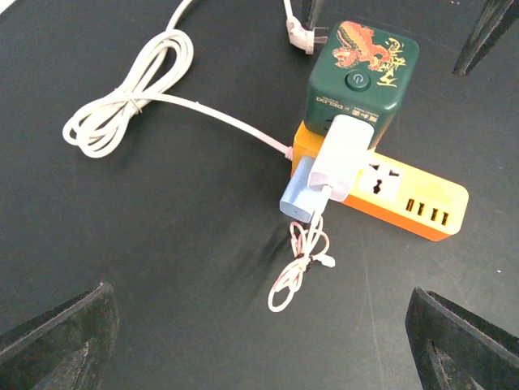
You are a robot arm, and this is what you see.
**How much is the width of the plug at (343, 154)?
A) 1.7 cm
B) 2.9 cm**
B) 2.9 cm

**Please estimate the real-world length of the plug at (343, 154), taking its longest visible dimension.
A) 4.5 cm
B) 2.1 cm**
A) 4.5 cm

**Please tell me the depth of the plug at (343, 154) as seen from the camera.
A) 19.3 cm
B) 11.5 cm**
A) 19.3 cm

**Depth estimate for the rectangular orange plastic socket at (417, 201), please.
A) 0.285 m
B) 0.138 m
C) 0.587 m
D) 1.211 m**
A) 0.285 m

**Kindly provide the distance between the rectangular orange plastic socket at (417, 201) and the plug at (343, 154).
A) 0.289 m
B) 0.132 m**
B) 0.132 m

